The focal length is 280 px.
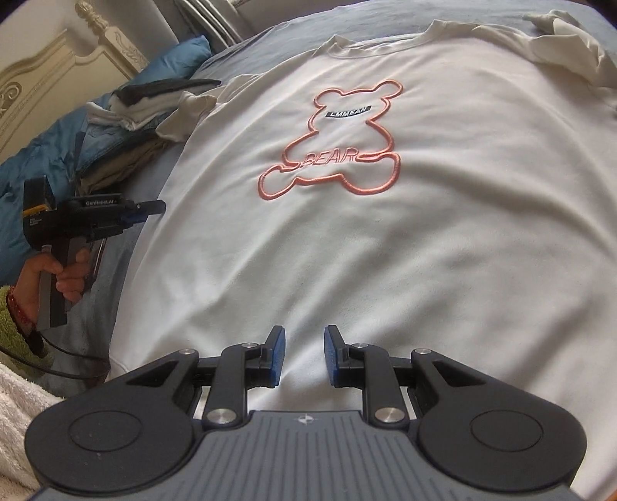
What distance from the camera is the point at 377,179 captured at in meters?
0.203

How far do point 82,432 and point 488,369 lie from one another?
0.162 m

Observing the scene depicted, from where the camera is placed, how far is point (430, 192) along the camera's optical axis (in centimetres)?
17.8

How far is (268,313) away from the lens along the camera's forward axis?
0.195 m

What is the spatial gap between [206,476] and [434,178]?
202 millimetres

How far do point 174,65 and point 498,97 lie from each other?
1.044 meters

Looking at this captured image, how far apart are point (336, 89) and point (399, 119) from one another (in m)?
0.118

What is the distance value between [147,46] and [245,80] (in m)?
1.270

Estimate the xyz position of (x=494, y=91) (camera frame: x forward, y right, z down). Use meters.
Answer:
(0.189, 0.175, -0.163)

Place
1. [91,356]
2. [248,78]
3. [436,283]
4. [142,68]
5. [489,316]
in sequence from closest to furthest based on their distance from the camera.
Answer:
[489,316] → [436,283] → [91,356] → [248,78] → [142,68]

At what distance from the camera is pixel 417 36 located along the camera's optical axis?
283 mm

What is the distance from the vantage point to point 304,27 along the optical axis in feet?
1.788

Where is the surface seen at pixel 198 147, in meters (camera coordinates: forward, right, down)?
(0.386, -0.161, -0.178)

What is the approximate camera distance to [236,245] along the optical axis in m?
0.240

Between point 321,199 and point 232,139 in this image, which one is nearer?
point 321,199

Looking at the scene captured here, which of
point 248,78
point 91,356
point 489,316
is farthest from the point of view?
point 248,78

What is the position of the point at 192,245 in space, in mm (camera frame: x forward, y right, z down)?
(272, -113, -21)

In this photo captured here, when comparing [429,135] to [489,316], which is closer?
[489,316]

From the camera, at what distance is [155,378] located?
73 millimetres

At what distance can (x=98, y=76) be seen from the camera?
2.909ft

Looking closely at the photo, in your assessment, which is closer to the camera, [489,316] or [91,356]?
[489,316]

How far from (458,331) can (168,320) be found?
0.754 feet

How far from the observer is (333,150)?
24.4 centimetres
